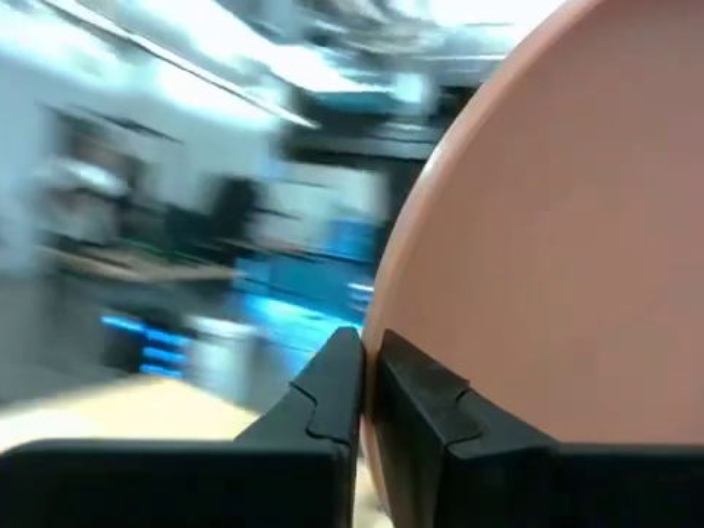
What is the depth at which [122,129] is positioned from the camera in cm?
399.5

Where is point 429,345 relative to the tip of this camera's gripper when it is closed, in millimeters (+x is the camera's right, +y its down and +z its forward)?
(16, 0, 6)

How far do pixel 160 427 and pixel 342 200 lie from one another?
11.973ft

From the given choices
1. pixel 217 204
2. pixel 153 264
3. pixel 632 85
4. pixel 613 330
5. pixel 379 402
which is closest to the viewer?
pixel 379 402

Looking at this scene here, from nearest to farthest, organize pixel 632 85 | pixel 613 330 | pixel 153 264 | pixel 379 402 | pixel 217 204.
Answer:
pixel 379 402, pixel 632 85, pixel 613 330, pixel 153 264, pixel 217 204

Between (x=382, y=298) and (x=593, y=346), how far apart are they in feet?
0.258

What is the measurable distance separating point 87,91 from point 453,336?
4.609 m

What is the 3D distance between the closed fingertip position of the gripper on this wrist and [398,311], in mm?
12

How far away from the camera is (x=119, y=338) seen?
325.3 cm

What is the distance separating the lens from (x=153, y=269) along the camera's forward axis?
3.454 meters

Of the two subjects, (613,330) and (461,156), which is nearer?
(461,156)

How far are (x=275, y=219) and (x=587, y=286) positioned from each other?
4.439 m

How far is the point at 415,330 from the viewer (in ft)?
0.373

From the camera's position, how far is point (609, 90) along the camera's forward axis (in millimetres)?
117

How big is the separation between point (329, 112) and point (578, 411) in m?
4.662

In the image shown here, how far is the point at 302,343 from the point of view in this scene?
4.454m

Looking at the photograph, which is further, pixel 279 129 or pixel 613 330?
pixel 279 129

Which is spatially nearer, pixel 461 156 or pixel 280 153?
pixel 461 156

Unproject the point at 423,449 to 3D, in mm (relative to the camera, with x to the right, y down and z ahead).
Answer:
(10, 26, 66)

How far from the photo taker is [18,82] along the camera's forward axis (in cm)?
365.1

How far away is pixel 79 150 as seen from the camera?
386.1cm

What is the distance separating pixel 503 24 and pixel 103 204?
11.693ft

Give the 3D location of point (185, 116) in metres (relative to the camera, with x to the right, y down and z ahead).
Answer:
(-1.500, -1.325, 4.176)

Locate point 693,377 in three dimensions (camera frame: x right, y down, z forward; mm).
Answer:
(108, 36, 156)

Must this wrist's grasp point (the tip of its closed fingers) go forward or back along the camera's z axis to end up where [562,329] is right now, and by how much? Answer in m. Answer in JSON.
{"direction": "forward", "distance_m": 0.025}

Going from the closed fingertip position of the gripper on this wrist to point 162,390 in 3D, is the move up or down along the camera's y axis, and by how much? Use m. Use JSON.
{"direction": "down", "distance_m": 0.330}

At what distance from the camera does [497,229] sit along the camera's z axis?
0.118 m
